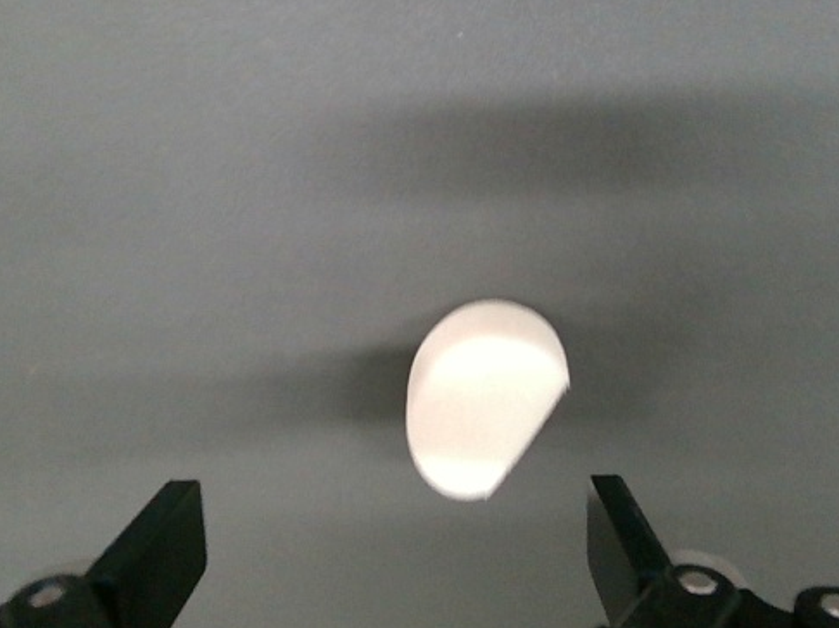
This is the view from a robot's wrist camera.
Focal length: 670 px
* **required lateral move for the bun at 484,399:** right
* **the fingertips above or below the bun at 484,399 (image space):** below
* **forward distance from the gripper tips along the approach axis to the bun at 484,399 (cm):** 5
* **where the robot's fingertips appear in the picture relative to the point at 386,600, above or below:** above
